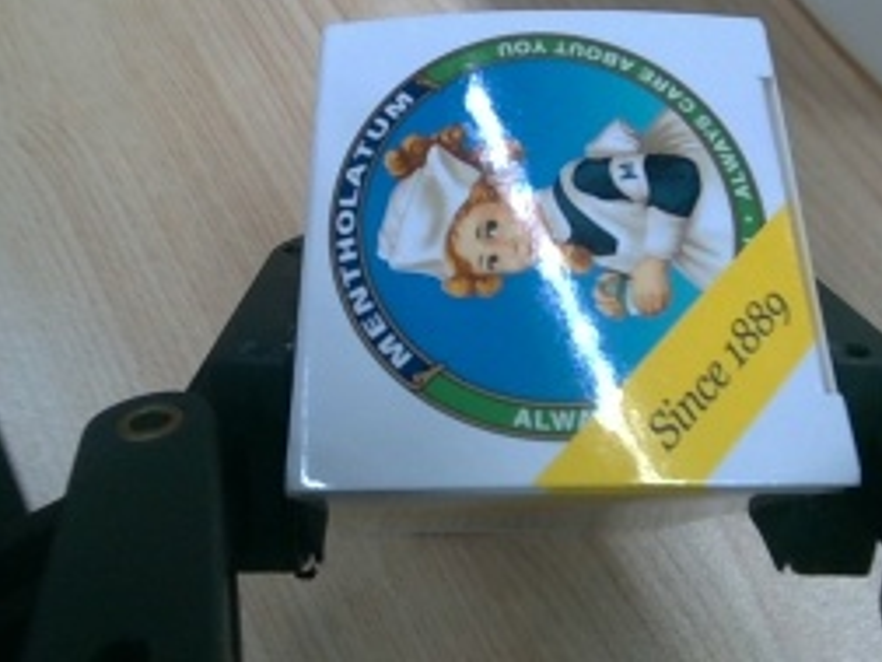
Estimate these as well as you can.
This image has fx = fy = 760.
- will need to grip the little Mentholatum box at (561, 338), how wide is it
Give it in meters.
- 0.043m
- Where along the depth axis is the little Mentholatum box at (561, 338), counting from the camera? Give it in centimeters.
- 6.3cm
